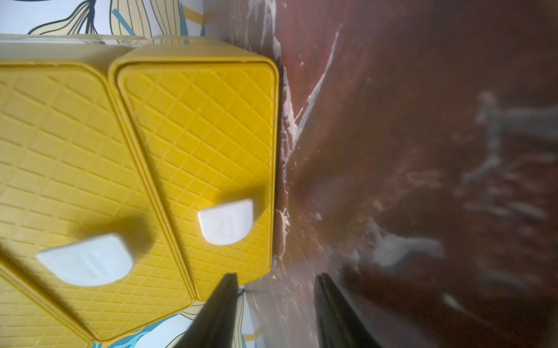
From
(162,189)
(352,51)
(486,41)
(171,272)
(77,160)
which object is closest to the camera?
(486,41)

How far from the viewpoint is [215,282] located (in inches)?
6.77

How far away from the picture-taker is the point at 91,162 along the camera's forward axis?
90 millimetres

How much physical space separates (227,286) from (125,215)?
0.072 meters

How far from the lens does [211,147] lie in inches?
4.26

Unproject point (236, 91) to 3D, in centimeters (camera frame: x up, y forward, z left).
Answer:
(3.8, 9.9, 1.9)

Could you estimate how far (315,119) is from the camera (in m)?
0.087

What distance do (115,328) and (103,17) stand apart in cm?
43.6

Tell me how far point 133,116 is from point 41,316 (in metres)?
0.136

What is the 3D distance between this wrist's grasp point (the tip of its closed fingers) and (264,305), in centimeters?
25.9

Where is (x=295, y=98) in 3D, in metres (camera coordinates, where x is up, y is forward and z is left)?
(0.034, 0.099, -0.011)

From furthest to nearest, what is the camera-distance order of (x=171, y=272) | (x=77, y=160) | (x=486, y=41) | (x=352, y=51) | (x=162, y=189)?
(x=171, y=272), (x=162, y=189), (x=77, y=160), (x=352, y=51), (x=486, y=41)

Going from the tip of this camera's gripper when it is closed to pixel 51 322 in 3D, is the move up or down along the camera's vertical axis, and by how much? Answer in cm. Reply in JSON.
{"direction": "down", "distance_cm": 4.0}

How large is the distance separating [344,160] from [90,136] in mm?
107

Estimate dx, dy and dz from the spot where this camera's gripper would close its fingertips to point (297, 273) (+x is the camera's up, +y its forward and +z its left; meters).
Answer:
(-0.019, 0.048, -0.017)

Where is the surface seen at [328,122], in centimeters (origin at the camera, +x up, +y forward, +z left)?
(1.8, 7.9, -2.2)

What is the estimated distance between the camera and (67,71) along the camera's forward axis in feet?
0.238

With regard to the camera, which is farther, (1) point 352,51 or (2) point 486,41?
(1) point 352,51

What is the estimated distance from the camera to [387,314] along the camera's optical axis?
0.222 feet

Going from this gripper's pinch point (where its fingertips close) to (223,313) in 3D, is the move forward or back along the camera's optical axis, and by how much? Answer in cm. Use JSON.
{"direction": "back", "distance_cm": 2.3}

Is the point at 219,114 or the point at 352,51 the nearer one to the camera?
the point at 352,51

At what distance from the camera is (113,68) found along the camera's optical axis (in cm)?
7.7

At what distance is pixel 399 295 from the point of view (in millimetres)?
61

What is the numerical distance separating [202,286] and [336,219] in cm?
14.1

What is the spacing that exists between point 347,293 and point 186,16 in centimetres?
46.8

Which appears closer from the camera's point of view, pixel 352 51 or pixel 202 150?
pixel 352 51

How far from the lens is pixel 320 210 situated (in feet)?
0.317
